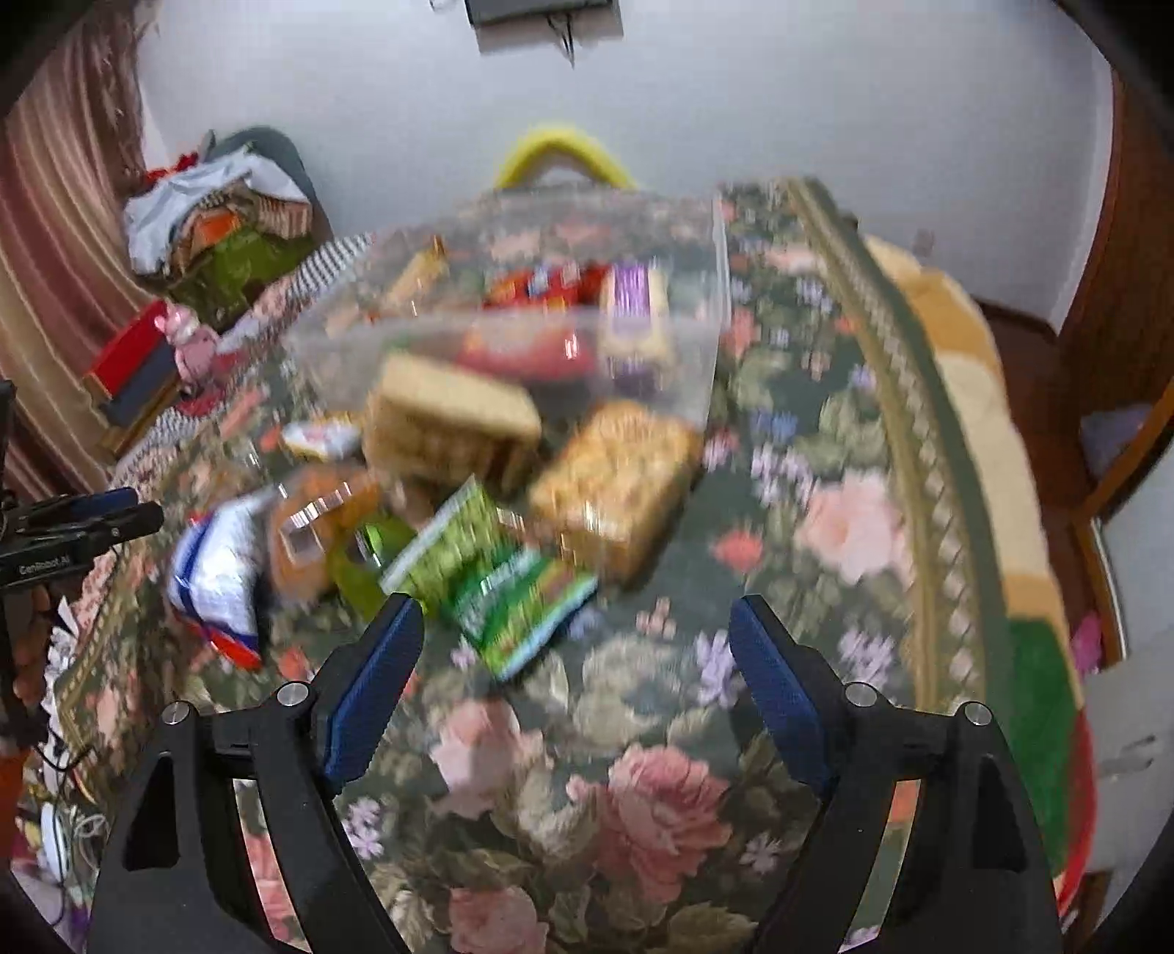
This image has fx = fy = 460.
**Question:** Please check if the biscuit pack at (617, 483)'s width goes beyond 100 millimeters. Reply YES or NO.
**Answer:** NO

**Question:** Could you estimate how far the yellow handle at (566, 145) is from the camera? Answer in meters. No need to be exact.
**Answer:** 1.08 meters

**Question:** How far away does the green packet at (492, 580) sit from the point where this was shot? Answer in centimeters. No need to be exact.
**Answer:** 16 centimeters

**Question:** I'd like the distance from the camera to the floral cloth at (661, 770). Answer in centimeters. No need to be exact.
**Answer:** 13 centimeters

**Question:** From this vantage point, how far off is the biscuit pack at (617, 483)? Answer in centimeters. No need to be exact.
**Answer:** 17 centimeters

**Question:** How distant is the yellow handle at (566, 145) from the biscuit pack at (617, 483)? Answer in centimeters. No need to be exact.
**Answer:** 136 centimeters

